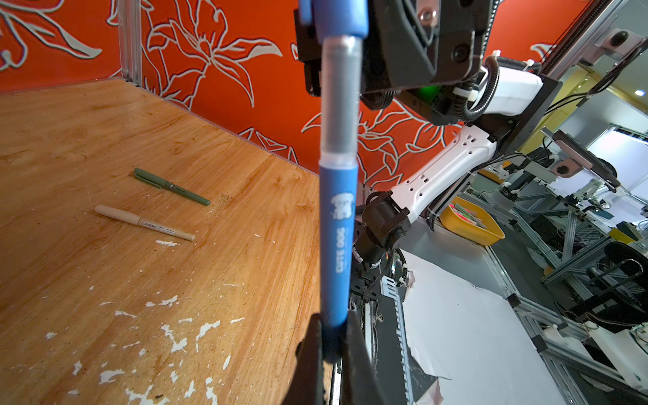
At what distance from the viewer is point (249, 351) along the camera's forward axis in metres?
0.292

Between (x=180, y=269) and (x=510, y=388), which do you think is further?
(x=510, y=388)

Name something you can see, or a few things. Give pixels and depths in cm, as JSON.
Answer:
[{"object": "olive green pen", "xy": [171, 186], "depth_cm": 41.7}, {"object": "beige pen", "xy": [143, 222], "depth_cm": 34.6}]

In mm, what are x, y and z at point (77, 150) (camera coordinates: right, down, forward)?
(-444, -73, 400)

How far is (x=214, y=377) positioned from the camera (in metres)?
0.260

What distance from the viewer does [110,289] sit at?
0.278 m

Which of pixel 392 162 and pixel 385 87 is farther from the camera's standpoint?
pixel 392 162

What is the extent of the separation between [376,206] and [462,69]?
1.085 feet

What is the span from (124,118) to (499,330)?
963 mm

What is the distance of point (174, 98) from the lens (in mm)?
711

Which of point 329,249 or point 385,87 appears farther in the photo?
point 385,87

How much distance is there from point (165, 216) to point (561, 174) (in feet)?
3.248

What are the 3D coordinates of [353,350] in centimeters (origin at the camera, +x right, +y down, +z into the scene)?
(0.8, 4.5, 7.1)

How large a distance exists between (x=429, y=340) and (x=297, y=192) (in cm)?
40.3

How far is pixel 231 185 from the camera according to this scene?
0.498 metres

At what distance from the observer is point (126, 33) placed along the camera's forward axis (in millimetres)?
617

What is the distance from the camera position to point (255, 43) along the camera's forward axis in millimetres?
610

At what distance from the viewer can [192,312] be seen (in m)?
0.296
